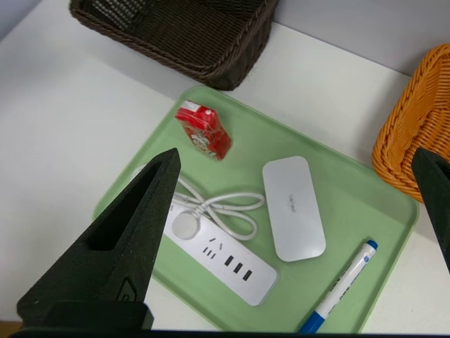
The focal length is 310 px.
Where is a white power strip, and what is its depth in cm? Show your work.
Location: (219, 252)
Endpoints: (205, 267), (230, 235)
Apparent span = √((230 − 205)² + (267 − 235)²) = 41 px
Physical span ≈ 4.8 cm
Depth = focal length × physical span / apparent span = 310 × 4.8 / 41 = 36.3 cm
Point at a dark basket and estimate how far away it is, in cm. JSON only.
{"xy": [202, 36], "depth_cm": 51.5}
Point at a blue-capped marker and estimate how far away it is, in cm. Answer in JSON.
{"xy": [317, 318], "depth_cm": 34.5}
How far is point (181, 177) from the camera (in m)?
0.443
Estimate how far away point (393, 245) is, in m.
0.375
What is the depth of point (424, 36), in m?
0.382
